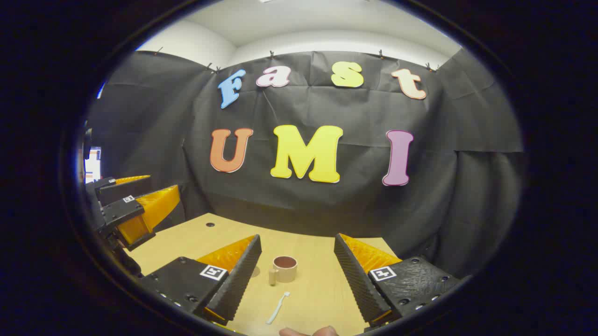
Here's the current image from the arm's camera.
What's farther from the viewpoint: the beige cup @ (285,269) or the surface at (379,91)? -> the surface at (379,91)
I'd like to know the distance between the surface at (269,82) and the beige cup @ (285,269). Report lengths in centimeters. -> 112.5 cm
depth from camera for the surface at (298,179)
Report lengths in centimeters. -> 74.5 cm
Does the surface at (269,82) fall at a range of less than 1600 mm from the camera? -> yes
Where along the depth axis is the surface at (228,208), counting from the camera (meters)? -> 0.837 m
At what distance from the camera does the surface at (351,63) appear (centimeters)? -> 71.4 cm
